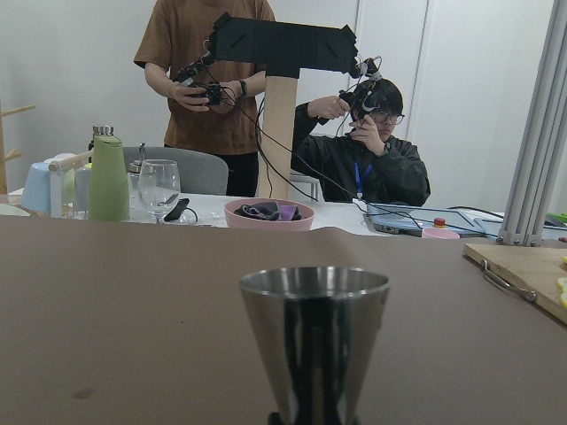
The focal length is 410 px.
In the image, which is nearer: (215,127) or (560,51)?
(560,51)

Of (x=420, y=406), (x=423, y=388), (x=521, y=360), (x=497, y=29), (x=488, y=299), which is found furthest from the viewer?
(x=497, y=29)

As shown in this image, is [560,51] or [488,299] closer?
[488,299]

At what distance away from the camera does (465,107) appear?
2.633 metres

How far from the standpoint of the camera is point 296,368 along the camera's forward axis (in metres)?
0.121

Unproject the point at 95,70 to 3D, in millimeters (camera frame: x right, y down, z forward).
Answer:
(-1076, -825, 2345)

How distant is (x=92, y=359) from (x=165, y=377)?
0.218 ft

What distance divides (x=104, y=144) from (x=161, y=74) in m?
0.904

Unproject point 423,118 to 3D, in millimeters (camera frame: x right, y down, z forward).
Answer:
(885, -616, 2624)

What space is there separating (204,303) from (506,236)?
0.571m

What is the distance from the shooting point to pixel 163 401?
0.301 meters

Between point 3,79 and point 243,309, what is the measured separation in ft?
8.417

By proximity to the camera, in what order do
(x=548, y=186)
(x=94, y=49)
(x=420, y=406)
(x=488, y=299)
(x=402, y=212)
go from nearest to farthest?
1. (x=420, y=406)
2. (x=488, y=299)
3. (x=548, y=186)
4. (x=402, y=212)
5. (x=94, y=49)

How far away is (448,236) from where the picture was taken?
872mm

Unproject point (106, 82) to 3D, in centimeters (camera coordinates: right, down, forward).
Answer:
(-102.0, -76.1, 237.0)

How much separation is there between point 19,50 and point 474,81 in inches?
105.64

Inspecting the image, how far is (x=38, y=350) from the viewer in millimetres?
346

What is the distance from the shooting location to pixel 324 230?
71.7 centimetres

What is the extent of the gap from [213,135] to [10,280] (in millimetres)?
1213

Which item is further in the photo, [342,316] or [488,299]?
[488,299]

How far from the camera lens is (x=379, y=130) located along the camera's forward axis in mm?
1579

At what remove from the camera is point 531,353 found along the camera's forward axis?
40.6 cm

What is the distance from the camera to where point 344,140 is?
1504 mm
